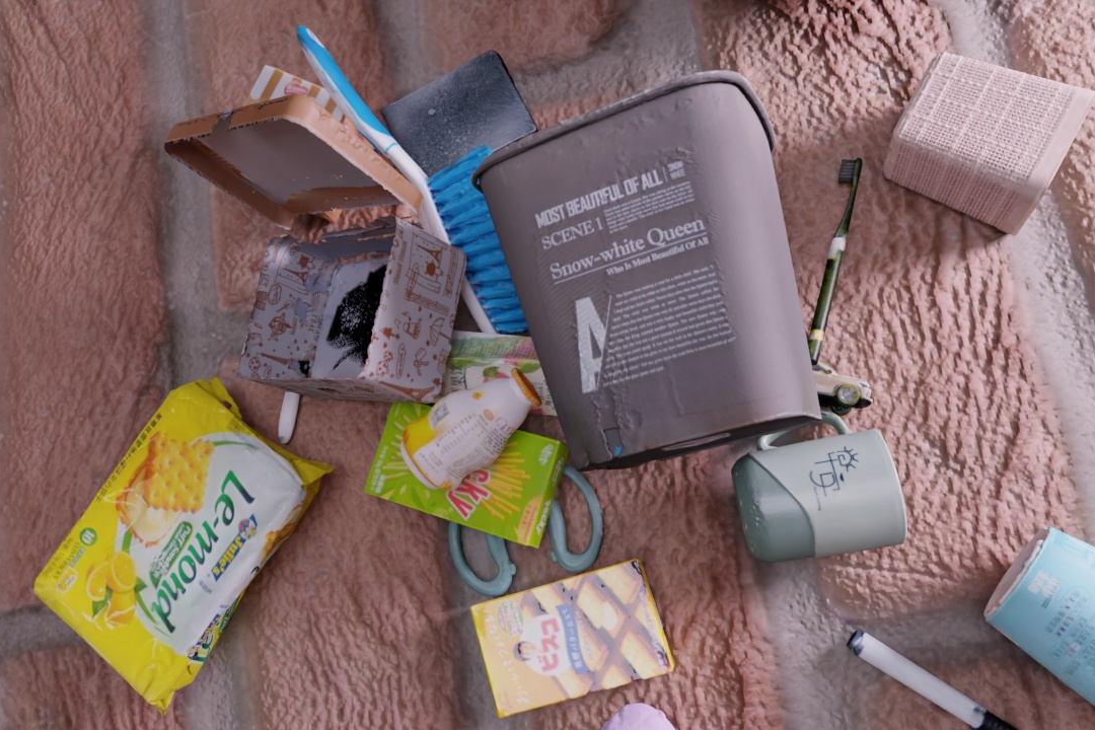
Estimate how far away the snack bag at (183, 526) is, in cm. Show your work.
Opposite edges: (256, 432), (97, 653)
True size across the view ≈ 23.0 cm
Size in the image = √((256 − 97)² + (653 − 432)²) = 272 px
Focal length ≈ 930 px
Depth = focal length × true size ÷ size in the image = 930 × 23.0 ÷ 272 = 78.6 cm
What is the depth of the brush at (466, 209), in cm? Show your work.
Opposite edges: (305, 27), (504, 332)
True size across the view ≈ 29.8 cm
Size in the image = √((504 − 305)² + (332 − 27)²) = 364 px
Depth = focal length × true size ÷ size in the image = 930 × 29.8 ÷ 364 = 76.1 cm
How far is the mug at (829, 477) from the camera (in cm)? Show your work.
Opposite edges: (734, 486), (901, 486)
True size across the view ≈ 12.3 cm
Size in the image = 901 − 734 = 167 px
Depth = focal length × true size ÷ size in the image = 930 × 12.3 ÷ 167 = 68.5 cm
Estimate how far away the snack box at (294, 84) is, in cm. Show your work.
Opposite edges: (260, 73), (341, 212)
True size across the view ≈ 14.4 cm
Size in the image = √((341 − 260)² + (212 − 73)²) = 161 px
Depth = focal length × true size ÷ size in the image = 930 × 14.4 ÷ 161 = 83.2 cm
